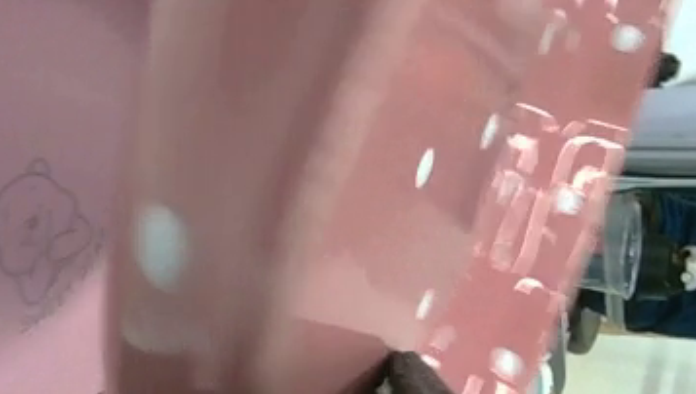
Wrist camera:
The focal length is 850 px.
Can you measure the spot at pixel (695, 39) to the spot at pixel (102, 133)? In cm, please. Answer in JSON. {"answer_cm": 29.2}
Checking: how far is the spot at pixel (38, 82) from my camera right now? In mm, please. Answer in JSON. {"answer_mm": 249}
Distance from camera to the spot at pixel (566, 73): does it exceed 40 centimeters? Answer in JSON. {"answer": false}
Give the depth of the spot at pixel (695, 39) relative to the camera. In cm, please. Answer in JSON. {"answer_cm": 41.9}
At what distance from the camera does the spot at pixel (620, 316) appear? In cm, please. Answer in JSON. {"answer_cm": 149.4}
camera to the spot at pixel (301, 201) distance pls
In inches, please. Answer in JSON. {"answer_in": 3.0}
